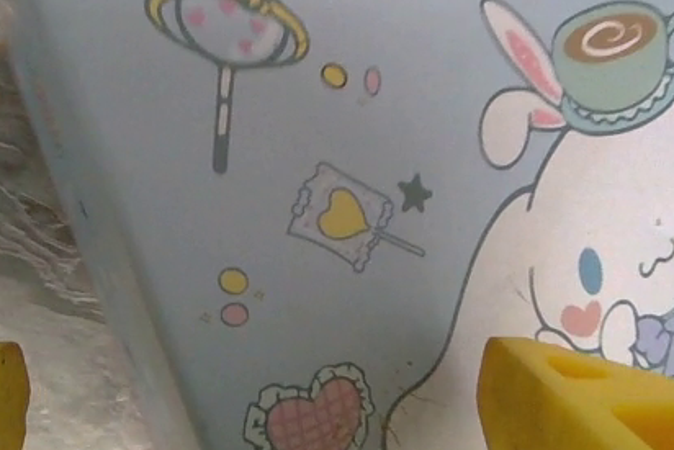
the case at 398,153 in-plane end effector correction - right 0.021 metres, up 0.029 metres
the case at 398,153 along-axis distance ahead of gripper - 0.015 metres
